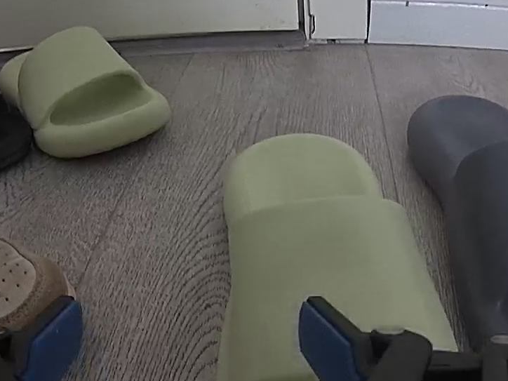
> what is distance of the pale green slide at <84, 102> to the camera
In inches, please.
16.5 in
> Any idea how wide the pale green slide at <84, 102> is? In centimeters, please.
9.7 cm
